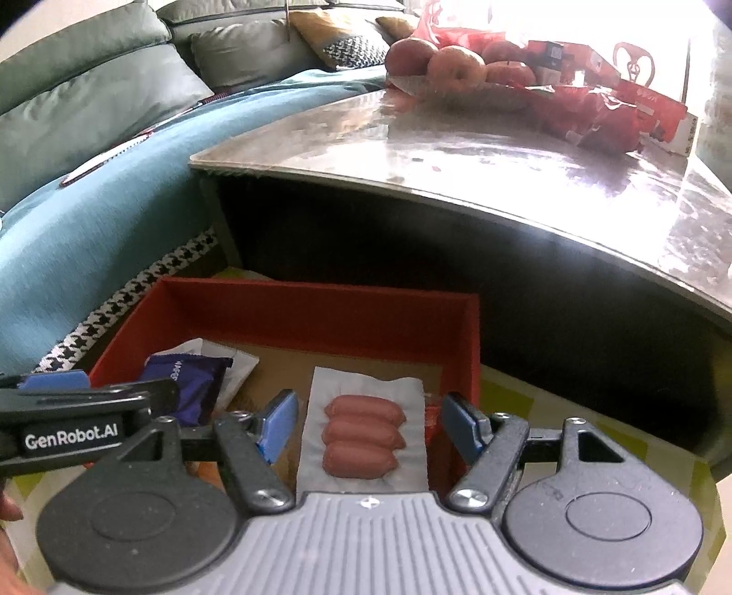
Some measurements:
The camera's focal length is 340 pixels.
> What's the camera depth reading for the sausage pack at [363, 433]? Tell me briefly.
Roughly 17.2 cm.
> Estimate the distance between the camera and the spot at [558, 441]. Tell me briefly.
8.2 cm, roughly.
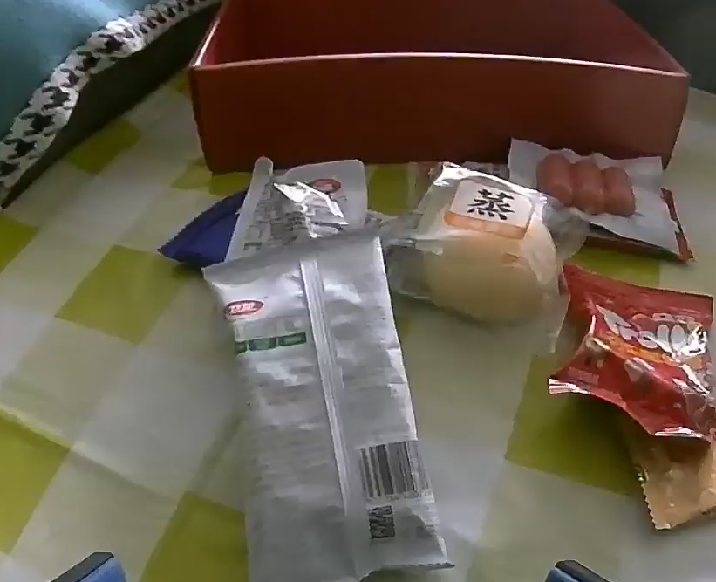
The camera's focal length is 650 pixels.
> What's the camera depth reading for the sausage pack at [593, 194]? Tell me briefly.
Roughly 31.7 cm.
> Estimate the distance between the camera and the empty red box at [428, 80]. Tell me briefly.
33.6 cm, roughly.
